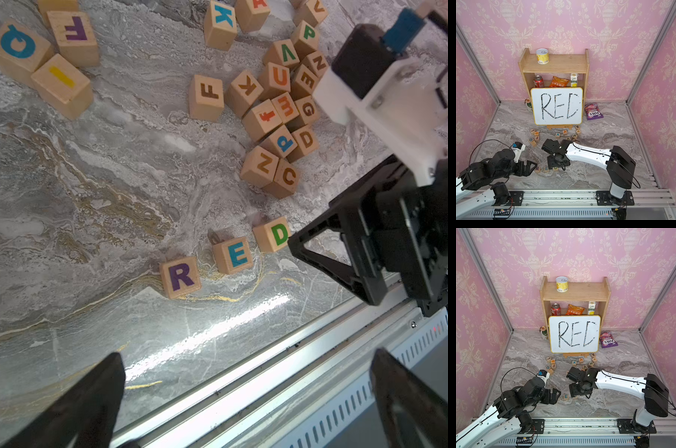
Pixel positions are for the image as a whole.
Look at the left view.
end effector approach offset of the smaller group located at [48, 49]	17.6 cm
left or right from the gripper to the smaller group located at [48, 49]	left
